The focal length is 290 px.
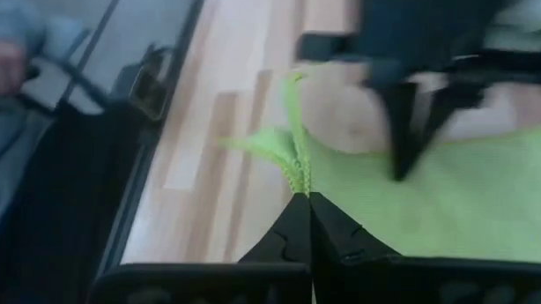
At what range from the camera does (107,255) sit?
0.27 m

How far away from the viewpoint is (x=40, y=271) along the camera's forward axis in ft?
0.91

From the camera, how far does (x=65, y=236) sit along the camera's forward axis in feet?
0.94

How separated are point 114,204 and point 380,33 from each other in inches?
11.02

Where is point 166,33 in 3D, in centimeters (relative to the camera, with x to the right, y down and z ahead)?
(-13.9, -15.7, 38.3)

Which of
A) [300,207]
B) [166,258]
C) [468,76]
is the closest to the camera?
[300,207]

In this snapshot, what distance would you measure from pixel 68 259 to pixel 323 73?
0.31 metres

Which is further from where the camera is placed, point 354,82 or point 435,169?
point 354,82

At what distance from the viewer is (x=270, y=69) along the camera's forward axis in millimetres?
308

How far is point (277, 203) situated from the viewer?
0.24 metres

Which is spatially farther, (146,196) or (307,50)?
(146,196)

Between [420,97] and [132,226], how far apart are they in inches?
10.52

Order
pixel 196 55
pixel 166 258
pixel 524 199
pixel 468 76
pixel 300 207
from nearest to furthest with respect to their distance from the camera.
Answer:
1. pixel 300 207
2. pixel 468 76
3. pixel 524 199
4. pixel 166 258
5. pixel 196 55

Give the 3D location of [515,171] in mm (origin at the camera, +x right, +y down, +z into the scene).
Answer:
(179, 14, 203)

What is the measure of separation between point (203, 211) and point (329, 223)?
0.20 metres

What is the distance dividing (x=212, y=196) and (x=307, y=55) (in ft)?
0.48

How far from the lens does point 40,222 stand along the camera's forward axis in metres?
0.30

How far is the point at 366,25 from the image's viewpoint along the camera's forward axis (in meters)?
0.13

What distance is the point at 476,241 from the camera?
0.19 meters

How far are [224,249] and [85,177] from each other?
0.19m

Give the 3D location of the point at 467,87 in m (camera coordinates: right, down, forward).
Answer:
(0.112, -0.036, 0.159)

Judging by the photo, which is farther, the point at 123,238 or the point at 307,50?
the point at 123,238

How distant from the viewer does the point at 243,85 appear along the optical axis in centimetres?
30.8
